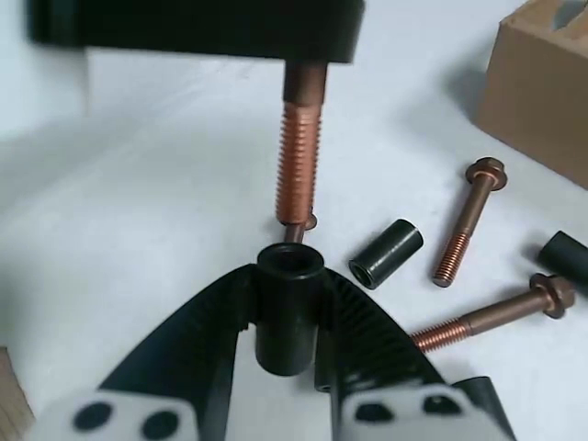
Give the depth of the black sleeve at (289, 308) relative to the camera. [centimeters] That's 11.3 cm.
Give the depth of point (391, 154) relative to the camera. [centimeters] That's 24.3 cm.
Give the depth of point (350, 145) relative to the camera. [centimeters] That's 25.0 cm.
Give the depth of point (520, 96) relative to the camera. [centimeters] That's 21.3 cm.
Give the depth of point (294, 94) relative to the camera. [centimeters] That's 8.9 cm.
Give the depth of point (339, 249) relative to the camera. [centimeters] That's 21.0 cm.
